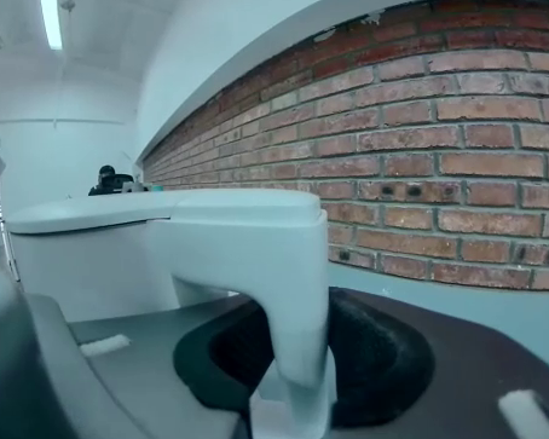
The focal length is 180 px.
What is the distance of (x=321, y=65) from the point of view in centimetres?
40.2

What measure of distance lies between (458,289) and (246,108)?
88.0 cm

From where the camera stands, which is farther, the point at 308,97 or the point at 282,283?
the point at 308,97

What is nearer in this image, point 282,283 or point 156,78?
point 282,283

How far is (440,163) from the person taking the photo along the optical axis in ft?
0.851

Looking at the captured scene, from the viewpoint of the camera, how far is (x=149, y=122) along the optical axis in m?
1.522

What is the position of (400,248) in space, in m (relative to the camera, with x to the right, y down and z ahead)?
(0.279, 0.072, 0.349)

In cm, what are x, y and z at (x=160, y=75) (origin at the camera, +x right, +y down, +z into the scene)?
(-110.7, -124.9, 128.2)

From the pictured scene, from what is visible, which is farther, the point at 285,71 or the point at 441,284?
the point at 285,71

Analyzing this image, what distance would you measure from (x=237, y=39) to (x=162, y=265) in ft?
2.347

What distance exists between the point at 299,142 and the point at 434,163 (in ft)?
1.192

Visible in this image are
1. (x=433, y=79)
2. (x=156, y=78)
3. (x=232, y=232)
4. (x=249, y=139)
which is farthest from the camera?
(x=156, y=78)

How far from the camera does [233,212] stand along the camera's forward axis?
6.8 cm

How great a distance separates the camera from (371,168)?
36.8 cm

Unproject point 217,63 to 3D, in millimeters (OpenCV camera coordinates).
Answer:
(-242, -570, 547)

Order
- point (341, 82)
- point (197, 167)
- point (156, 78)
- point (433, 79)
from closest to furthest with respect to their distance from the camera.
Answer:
point (433, 79) < point (341, 82) < point (197, 167) < point (156, 78)

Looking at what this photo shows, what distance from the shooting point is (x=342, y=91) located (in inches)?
14.88

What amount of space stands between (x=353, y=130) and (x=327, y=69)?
8.11 inches

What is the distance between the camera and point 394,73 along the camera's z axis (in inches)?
10.91

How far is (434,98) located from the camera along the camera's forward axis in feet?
0.768

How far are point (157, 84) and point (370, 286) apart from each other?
6.973 feet

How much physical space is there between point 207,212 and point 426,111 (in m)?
0.437

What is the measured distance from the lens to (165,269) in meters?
0.080
